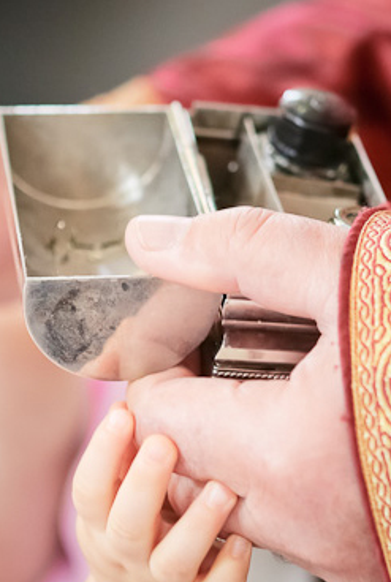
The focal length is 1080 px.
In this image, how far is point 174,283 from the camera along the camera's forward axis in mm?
338

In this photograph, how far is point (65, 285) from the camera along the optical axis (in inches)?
12.9

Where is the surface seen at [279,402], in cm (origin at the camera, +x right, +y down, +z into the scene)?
(3, 3, 34)

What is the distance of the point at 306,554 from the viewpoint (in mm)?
350

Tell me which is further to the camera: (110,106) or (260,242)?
(110,106)

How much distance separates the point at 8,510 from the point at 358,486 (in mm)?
376

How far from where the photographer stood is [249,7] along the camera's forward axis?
1.19 meters

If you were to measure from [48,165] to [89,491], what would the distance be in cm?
12

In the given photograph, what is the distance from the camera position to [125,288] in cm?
33

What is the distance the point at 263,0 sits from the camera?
1201 millimetres

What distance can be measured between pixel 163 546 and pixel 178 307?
0.25ft

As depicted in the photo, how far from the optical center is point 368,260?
1.08ft

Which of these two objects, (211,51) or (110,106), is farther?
(211,51)

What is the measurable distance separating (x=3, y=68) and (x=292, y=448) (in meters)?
0.73

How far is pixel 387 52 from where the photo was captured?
0.61m

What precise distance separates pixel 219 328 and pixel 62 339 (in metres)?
0.05

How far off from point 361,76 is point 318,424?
32 cm

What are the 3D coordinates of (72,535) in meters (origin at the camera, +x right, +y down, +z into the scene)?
(-0.07, 0.14, 0.63)

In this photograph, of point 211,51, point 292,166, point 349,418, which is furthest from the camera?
point 211,51

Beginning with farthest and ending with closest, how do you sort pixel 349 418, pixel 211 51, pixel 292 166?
pixel 211 51 > pixel 292 166 > pixel 349 418

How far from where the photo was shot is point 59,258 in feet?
1.21

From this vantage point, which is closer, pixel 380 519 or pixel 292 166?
pixel 380 519

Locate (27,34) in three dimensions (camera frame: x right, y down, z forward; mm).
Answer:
(-161, -246, 1041)
